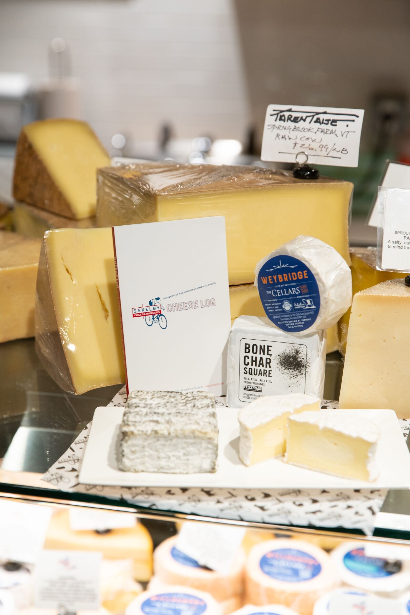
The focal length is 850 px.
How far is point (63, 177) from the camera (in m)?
1.35
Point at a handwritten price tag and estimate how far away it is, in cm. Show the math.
Location: (312, 135)
Edge pixels: (263, 133), (359, 136)
Apparent size = sqrt((359 - 263)**2 + (136 - 133)**2) = 96 px
Actual size ~ 12.5 cm
Distance = focal length * actual size / apparent size = 850 * 12.5 / 96 = 110.7 cm
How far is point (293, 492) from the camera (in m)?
0.86
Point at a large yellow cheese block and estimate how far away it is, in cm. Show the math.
Location: (230, 198)
Edge pixels: (97, 189), (346, 220)
Apparent size = sqrt((346 - 97)**2 + (220 - 189)**2) = 251 px
Actual size ~ 32.3 cm
Distance = focal length * actual size / apparent size = 850 * 32.3 / 251 = 109.4 cm
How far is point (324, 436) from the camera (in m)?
0.86
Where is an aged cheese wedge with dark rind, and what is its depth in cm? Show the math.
Location: (58, 167)
Edge pixels: (47, 119), (69, 216)
Apparent size = sqrt((69 - 47)**2 + (216 - 119)**2) = 99 px
Actual size ~ 16.1 cm
Distance = focal length * actual size / apparent size = 850 * 16.1 / 99 = 138.2 cm
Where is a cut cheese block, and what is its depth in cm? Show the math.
Location: (79, 309)
Edge pixels: (74, 230), (83, 392)
Apparent size = sqrt((83 - 74)**2 + (392 - 230)**2) = 162 px
Actual size ~ 20.0 cm
Distance = focal length * actual size / apparent size = 850 * 20.0 / 162 = 104.9 cm
